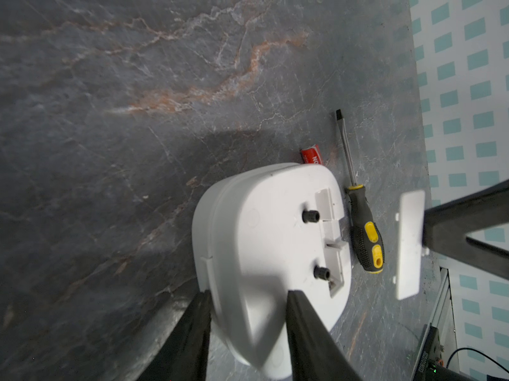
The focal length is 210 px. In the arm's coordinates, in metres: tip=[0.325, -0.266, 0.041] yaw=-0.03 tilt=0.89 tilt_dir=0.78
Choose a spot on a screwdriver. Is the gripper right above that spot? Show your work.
Screwdriver: pixel (366, 238)
Spot straight below the gripper: (245, 305)
Offset right in the image ≈ 0.162 m
Offset up in the image ≈ 0.017 m
Image right, in the arm's axes = (cos(yaw), sin(yaw)) = (cos(-0.03), sin(-0.03)) = (1.000, -0.030)
Image up, in the arm's axes = (-sin(yaw), cos(yaw)) = (0.030, 1.000)
Move = offset right × image right + offset up × image up = 0.162 × (1.000, -0.030) + 0.017 × (0.030, 1.000) = (0.163, 0.012) m
New position = tip + move = (0.325, -0.266) + (0.163, 0.012) = (0.488, -0.254) m
Distance to move = √(0.163² + 0.012²) = 0.163 m
Lined up (within 0.02 m)? 0.163 ≥ 0.02, so no
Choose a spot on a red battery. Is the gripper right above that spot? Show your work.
Red battery: pixel (311, 154)
Spot straight below the gripper: (245, 305)
Offset right in the image ≈ 0.082 m
Offset up in the image ≈ 0.083 m
Image right, in the arm's axes = (cos(yaw), sin(yaw)) = (cos(-0.03), sin(-0.03)) = (1.000, -0.030)
Image up, in the arm's axes = (-sin(yaw), cos(yaw)) = (0.030, 1.000)
Move = offset right × image right + offset up × image up = 0.082 × (1.000, -0.030) + 0.083 × (0.030, 1.000) = (0.084, 0.081) m
New position = tip + move = (0.325, -0.266) + (0.084, 0.081) = (0.409, -0.185) m
Distance to move = √(0.084² + 0.081²) = 0.117 m
Lined up (within 0.02 m)? 0.117 ≥ 0.02, so no
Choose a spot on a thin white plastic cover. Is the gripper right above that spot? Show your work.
Thin white plastic cover: pixel (413, 199)
Spot straight below the gripper: (245, 305)
Offset right in the image ≈ 0.080 m
Offset up in the image ≈ 0.045 m
Image right, in the arm's axes = (cos(yaw), sin(yaw)) = (cos(-0.03), sin(-0.03)) = (1.000, -0.030)
Image up, in the arm's axes = (-sin(yaw), cos(yaw)) = (0.030, 1.000)
Move = offset right × image right + offset up × image up = 0.080 × (1.000, -0.030) + 0.045 × (0.030, 1.000) = (0.081, 0.043) m
New position = tip + move = (0.325, -0.266) + (0.081, 0.043) = (0.406, -0.223) m
Distance to move = √(0.081² + 0.043²) = 0.092 m
Lined up (within 0.02 m)? 0.092 ≥ 0.02, so no
